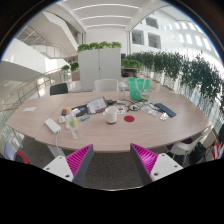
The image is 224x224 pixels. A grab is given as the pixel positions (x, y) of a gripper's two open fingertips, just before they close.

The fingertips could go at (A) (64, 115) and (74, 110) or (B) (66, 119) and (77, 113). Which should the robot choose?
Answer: A

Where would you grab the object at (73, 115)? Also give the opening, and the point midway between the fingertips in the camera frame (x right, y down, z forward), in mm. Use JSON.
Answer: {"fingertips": [[64, 116], [75, 111]], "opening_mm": 71, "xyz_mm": [-236, 12, 448]}

